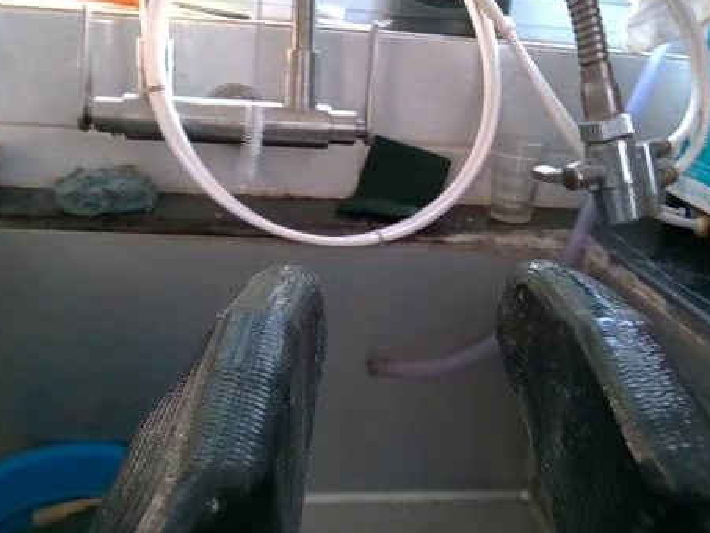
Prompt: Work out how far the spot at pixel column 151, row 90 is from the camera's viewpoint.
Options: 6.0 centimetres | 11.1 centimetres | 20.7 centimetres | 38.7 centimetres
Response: 38.7 centimetres

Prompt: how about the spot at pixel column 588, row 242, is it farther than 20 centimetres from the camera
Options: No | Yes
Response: Yes

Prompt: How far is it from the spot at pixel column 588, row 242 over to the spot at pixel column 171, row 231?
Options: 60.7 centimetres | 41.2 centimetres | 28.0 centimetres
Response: 28.0 centimetres

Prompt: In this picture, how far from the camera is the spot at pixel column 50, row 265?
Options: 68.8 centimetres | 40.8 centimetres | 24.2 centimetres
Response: 40.8 centimetres

